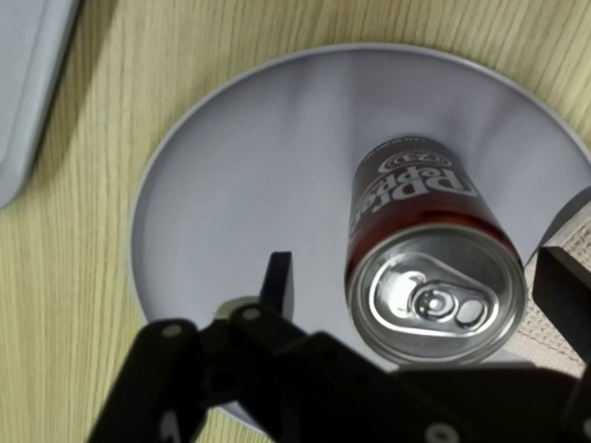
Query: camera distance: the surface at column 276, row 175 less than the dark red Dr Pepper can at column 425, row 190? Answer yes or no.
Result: No
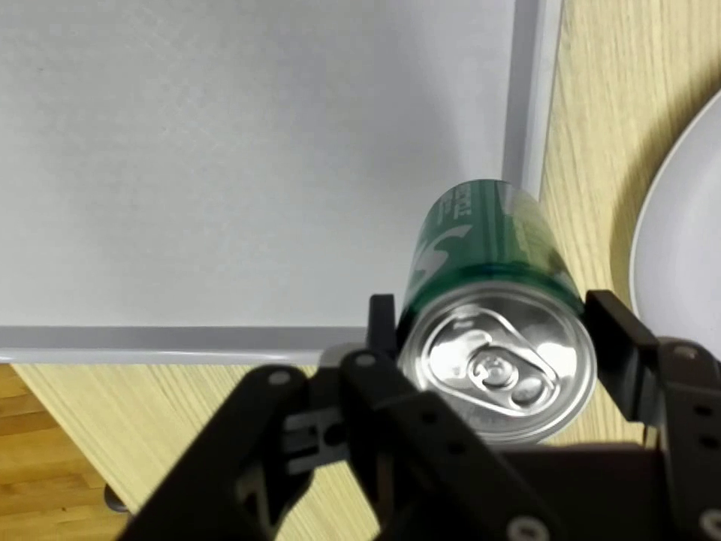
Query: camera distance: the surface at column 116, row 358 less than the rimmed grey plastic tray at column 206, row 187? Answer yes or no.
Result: No
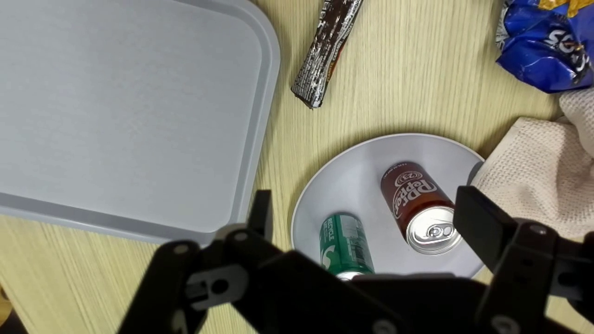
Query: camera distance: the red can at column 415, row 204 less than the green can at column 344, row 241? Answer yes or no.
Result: Yes
